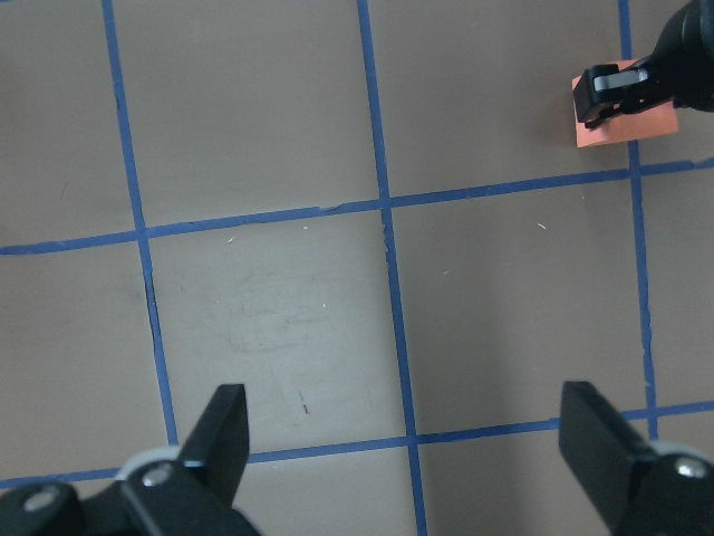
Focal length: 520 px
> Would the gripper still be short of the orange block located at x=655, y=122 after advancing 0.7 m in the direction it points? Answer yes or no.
no
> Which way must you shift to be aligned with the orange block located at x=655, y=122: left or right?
Right, I think.
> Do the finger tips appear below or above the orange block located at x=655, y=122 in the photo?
In the photo, the finger tips are below the orange block located at x=655, y=122.
